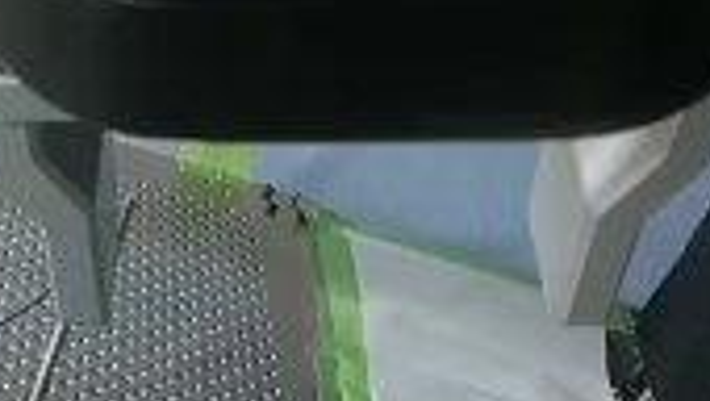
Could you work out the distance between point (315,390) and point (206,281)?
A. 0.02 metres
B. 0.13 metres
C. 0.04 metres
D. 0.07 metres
B
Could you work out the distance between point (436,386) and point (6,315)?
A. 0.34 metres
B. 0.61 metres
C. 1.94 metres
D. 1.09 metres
A
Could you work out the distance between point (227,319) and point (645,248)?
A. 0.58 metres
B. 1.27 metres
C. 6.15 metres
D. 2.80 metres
A
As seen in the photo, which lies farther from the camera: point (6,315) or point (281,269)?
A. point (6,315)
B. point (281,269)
B
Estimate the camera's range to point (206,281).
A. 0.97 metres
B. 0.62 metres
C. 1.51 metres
A
